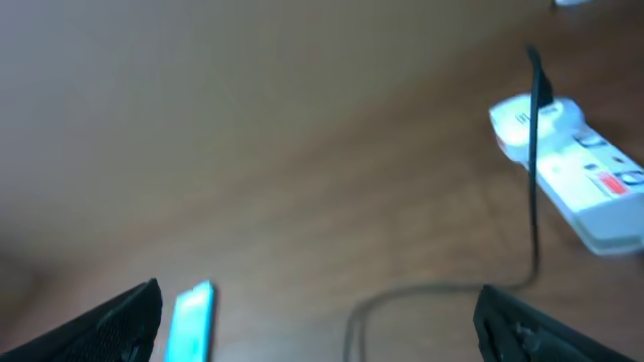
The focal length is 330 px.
### In which direction and by how much should the end effector translate sideways to align with the phone near (x=191, y=317) (millimeters)?
left 176 millimetres

### Give the horizontal offset in the image from the fingertips to the socket near (x=578, y=151). Give it in millimeters.
right 238 millimetres

### From the tips of the fingers, how far forward along the approach axis is the phone near (x=191, y=317) (millimeters)?
253 millimetres

### How far is the phone near (x=191, y=317) from the tool's pointing line, up or down, in the wrist camera image (millimeters)?
down 284 millimetres

